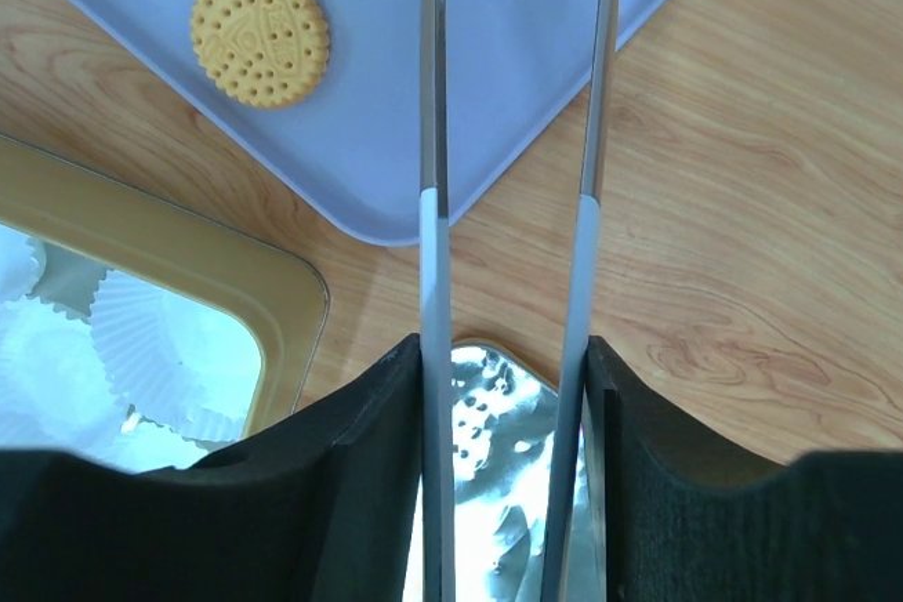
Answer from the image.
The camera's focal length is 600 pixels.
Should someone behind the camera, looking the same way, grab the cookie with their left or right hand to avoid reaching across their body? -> left
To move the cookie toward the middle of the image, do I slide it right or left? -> right
